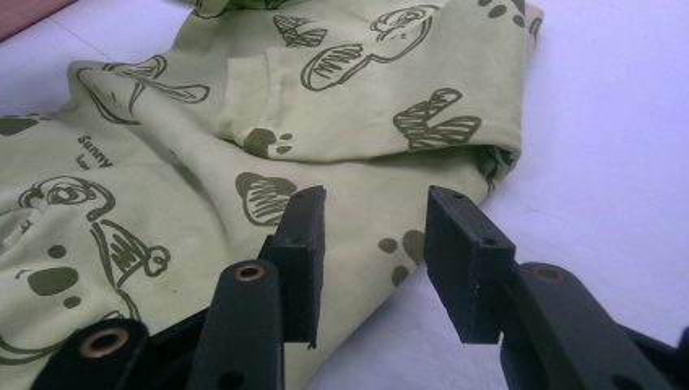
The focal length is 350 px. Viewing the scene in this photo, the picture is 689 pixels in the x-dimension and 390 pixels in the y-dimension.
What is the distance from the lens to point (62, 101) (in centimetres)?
25.1

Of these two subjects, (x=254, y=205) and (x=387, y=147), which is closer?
(x=254, y=205)

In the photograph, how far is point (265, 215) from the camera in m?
0.13

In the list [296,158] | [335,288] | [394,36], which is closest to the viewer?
[335,288]

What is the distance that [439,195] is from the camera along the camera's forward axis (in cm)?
9.5

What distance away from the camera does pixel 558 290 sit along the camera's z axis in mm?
63

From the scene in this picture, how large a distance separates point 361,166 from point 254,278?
0.10 meters

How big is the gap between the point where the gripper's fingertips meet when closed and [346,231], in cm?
2.0

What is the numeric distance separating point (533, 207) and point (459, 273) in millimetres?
94

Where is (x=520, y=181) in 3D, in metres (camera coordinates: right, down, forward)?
(0.081, -0.006, 0.161)

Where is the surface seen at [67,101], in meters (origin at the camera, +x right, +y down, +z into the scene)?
(-0.188, -0.063, 0.238)

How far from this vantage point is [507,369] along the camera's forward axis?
0.07m

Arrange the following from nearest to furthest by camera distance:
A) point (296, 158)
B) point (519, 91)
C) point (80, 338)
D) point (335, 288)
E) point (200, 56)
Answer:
point (80, 338) → point (335, 288) → point (519, 91) → point (296, 158) → point (200, 56)

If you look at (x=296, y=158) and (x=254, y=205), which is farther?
(x=296, y=158)

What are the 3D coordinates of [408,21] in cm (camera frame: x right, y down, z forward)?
(4.2, -11.2, 22.9)

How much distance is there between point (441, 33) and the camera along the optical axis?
7.24 inches

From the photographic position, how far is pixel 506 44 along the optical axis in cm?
15.7

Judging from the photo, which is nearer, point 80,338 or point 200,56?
point 80,338

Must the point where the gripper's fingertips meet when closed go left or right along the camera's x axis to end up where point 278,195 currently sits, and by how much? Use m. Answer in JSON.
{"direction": "left", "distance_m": 0.034}

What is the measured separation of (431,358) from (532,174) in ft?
0.31

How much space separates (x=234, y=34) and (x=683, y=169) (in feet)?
0.86

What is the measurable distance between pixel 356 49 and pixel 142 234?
0.15 metres

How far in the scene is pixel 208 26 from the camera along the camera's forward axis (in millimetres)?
245

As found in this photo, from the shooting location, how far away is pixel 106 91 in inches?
8.17

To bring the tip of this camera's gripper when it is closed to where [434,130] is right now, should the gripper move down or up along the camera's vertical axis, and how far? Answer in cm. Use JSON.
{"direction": "up", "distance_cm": 3.4}

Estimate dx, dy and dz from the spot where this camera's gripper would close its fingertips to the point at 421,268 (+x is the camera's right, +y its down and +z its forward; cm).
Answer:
(2.3, 2.4, 3.2)

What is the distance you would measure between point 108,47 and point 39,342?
0.792ft
